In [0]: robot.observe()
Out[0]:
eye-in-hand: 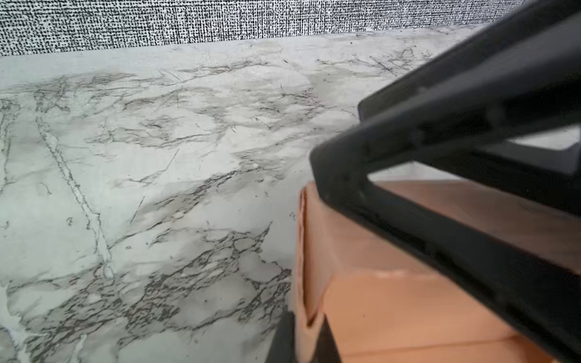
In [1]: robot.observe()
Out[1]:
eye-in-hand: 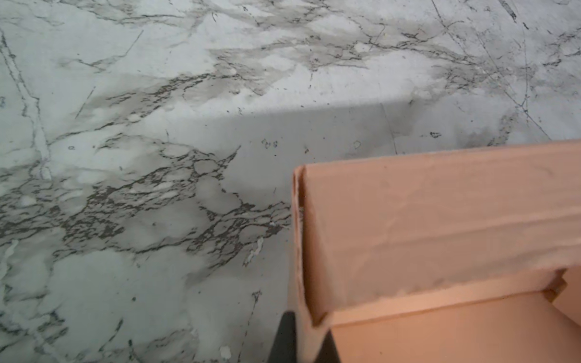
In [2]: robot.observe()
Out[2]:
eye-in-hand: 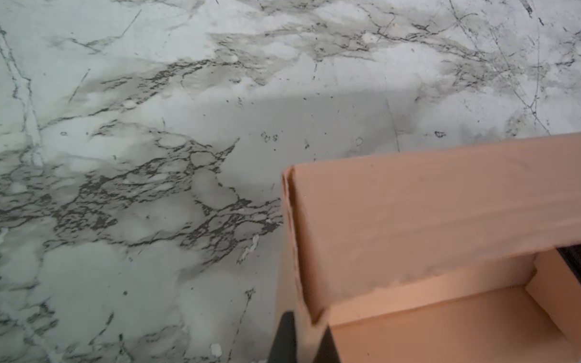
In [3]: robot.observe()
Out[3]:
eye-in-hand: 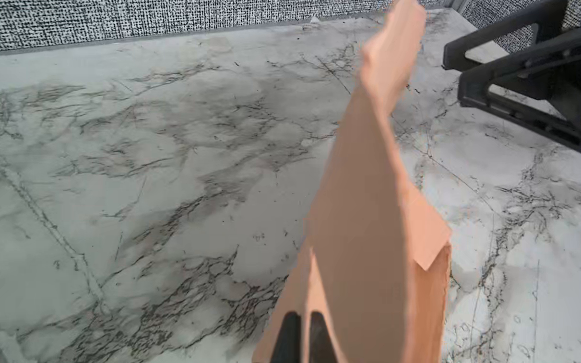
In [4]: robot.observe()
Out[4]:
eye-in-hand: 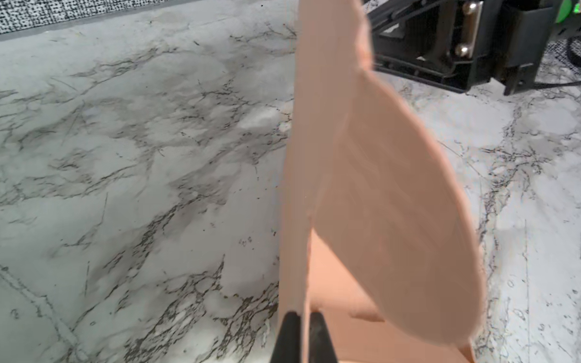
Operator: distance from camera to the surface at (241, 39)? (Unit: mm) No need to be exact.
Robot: In this image, the depth of the surface at (241, 39) is roughly 363 mm.
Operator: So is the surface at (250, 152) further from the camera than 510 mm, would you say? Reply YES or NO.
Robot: NO
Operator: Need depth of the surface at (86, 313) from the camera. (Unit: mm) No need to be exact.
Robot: The distance between the lens and the surface at (86, 313) is 214 mm.
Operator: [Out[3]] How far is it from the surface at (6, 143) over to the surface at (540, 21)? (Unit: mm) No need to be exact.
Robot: The distance separating the surface at (6, 143) and the surface at (540, 21) is roughly 421 mm.
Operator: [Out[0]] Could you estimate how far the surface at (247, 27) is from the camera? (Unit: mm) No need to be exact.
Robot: The range from the camera to the surface at (247, 27) is 438 mm.
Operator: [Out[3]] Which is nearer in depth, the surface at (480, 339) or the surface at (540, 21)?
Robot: Between the surface at (480, 339) and the surface at (540, 21), the one more in the foreground is the surface at (540, 21).
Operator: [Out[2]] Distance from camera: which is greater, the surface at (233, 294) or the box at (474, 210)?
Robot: Of the surface at (233, 294) and the box at (474, 210), the one farther from the camera is the surface at (233, 294).
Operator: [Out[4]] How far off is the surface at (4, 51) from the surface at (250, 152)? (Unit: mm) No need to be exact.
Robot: The vector from the surface at (250, 152) to the surface at (4, 51) has a length of 241 mm.
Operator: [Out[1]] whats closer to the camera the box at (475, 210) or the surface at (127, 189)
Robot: Of the box at (475, 210) and the surface at (127, 189), the camera is closer to the box at (475, 210).
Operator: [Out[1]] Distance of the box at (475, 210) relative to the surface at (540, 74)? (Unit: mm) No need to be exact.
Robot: The box at (475, 210) lies at a distance from the surface at (540, 74) of about 289 mm.
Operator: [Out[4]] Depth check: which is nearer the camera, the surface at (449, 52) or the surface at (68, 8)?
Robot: Of the surface at (449, 52) and the surface at (68, 8), the lower depth value goes to the surface at (449, 52).
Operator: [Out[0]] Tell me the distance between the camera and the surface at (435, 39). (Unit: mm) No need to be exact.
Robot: The range from the camera to the surface at (435, 39) is 461 mm.
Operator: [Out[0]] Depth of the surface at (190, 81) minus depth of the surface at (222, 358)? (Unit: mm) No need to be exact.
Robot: Depth-wise, the surface at (190, 81) exceeds the surface at (222, 358) by 164 mm.
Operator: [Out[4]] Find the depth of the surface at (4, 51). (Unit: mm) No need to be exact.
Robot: The distance between the lens and the surface at (4, 51) is 292 mm.
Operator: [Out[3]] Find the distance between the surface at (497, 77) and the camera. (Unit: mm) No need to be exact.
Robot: Relative to the camera, the surface at (497, 77) sits at a depth of 163 mm.
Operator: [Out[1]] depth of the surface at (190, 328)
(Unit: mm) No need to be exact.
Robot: In camera coordinates, the surface at (190, 328) has a depth of 154 mm.
